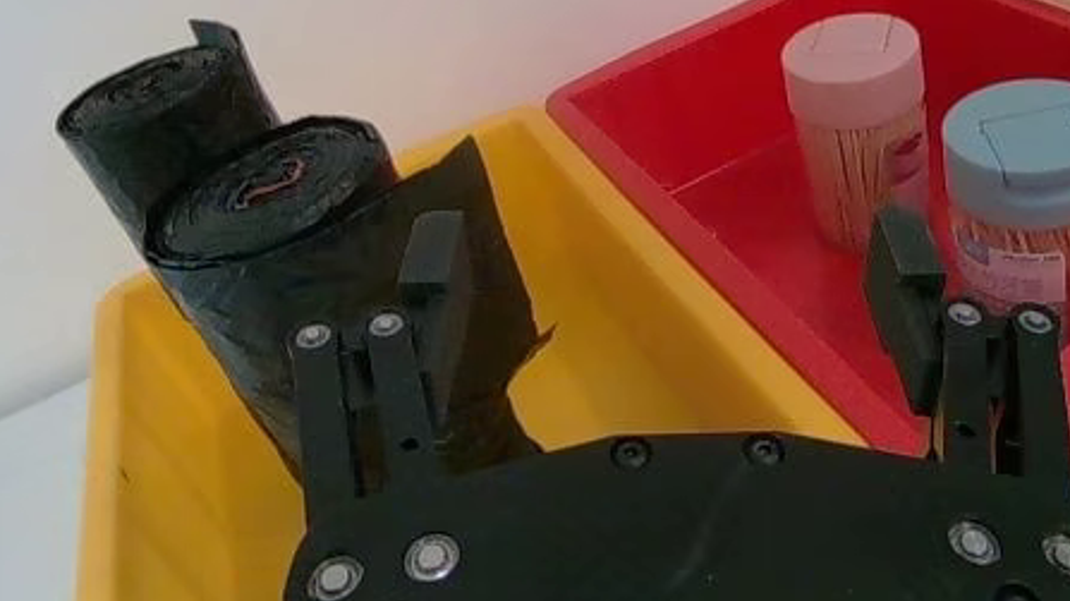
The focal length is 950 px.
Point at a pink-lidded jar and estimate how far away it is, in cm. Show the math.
Position in the image: (855, 77)
Opposite edges: (799, 141), (924, 121)
Apparent size = sqrt((924 - 799)**2 + (141 - 121)**2) = 127 px
Real size ~ 4.6 cm
Distance from the camera = focal length * real size / apparent size = 950 * 4.6 / 127 = 34.4 cm
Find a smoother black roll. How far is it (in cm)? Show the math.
Position in the image: (178, 111)
Opposite edges: (93, 183), (253, 73)
Apparent size = sqrt((253 - 93)**2 + (183 - 73)**2) = 194 px
Real size ~ 4.8 cm
Distance from the camera = focal length * real size / apparent size = 950 * 4.8 / 194 = 23.5 cm
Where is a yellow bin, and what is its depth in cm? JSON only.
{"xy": [190, 525], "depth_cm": 29.9}
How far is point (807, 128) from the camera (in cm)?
34.8
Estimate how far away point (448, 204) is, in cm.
18.5
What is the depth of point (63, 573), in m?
0.33
